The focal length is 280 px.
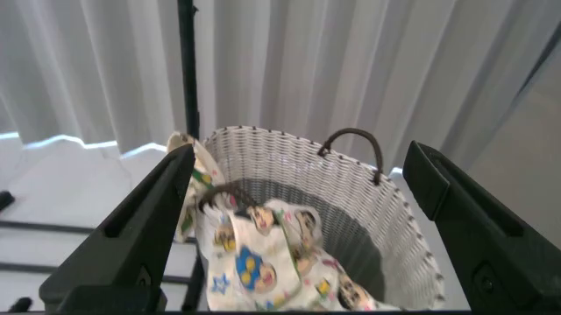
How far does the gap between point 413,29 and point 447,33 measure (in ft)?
0.438

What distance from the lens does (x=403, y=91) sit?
1.155m

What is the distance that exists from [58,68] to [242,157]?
3.199ft

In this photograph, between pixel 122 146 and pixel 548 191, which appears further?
pixel 122 146

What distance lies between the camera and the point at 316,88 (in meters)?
1.146

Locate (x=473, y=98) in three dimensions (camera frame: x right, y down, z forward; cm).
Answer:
(81.9, -24.6, 117.1)

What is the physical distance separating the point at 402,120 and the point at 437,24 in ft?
1.268

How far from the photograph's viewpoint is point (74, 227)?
886 millimetres

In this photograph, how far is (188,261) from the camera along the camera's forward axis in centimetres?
84.8

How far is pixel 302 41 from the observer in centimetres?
105.1

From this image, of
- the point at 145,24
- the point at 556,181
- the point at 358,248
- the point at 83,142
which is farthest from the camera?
the point at 83,142

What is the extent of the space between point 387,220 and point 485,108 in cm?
99.9

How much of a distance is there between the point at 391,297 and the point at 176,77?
3.417 ft

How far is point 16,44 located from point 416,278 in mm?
1524

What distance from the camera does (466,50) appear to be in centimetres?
106.5

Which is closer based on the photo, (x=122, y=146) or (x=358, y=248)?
(x=358, y=248)

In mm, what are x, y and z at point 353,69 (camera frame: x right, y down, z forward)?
(297, -345, 1109)

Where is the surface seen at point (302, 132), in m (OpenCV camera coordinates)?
(0.110, -0.110, 1.257)

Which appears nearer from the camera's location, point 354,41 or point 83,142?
point 354,41

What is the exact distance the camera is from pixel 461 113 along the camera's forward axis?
1211mm

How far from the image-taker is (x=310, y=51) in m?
1.068

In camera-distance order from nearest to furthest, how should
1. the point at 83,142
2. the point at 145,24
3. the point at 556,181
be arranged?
the point at 556,181
the point at 145,24
the point at 83,142

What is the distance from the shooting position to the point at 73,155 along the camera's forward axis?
119.8cm
